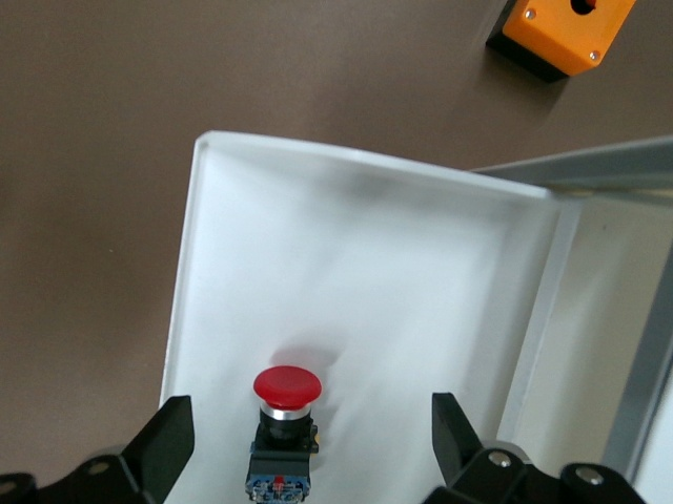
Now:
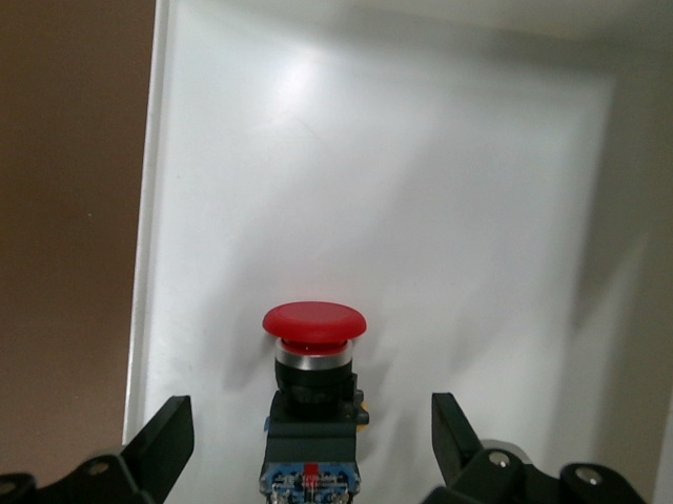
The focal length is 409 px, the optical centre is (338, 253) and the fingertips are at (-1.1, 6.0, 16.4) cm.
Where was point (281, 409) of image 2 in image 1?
[262, 441]
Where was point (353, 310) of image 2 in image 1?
[313, 375]
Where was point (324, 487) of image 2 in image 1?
[286, 491]
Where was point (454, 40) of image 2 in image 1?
[397, 196]
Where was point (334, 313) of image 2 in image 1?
[301, 382]
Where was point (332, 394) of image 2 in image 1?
[296, 434]
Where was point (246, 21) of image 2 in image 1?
[256, 175]
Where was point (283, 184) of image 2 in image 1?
[272, 287]
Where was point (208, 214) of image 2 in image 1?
[219, 304]
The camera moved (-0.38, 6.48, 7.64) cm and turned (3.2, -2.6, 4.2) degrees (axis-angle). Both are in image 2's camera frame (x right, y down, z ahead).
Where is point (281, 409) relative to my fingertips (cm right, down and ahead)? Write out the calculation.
In image 1: (262, 441)
Lens distortion: small
Without the rotation = (262, 441) rotated by (-3.2, 2.6, -4.2) degrees = (294, 473)
Shift in y = 473 - 409 = 64 px
Pixels from centre = 473 - 253 = 220 px
Depth = (focal length * move down - pixels from centre * move ahead) / shift = (409 * 6.48 - 220 * 7.64) / 64 = (2650.32 - 1680.8) / 64 = 969.52 / 64 = 15.1 cm
Right of the camera = (x - centre x) * depth / focal length = (281 - 338) * 15.1 / 409 = -2.1 cm
Down from the camera = (y - centre y) * depth / focal length = (409 - 253) * 15.1 / 409 = 5.8 cm
From the fingertips = (right, down, depth) - fingertips = (-2.1, 5.8, 15.1) - (-1.1, 6.0, 16.4) = (-1.0, -0.2, -1.3) cm
Between the fingers? yes
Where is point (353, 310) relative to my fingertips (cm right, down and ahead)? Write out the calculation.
In image 1: (313, 375)
Lens distortion: small
Without the rotation = (313, 375) rotated by (-3.2, 2.6, -4.2) degrees = (341, 401)
Shift in y = 401 - 310 = 91 px
Pixels from centre = 401 - 253 = 148 px
Depth = (focal length * move down - pixels from centre * move ahead) / shift = (409 * 6.48 - 148 * 7.64) / 91 = (2650.32 - 1130.72) / 91 = 1519.6 / 91 = 16.7 cm
Right of the camera = (x - centre x) * depth / focal length = (353 - 338) * 16.7 / 409 = 0.6 cm
Down from the camera = (y - centre y) * depth / focal length = (310 - 253) * 16.7 / 409 = 2.3 cm
From the fingertips = (right, down, depth) - fingertips = (0.6, 2.3, 16.7) - (-1.1, 6.0, 16.4) = (1.7, -3.7, 0.3) cm
Between the fingers? no
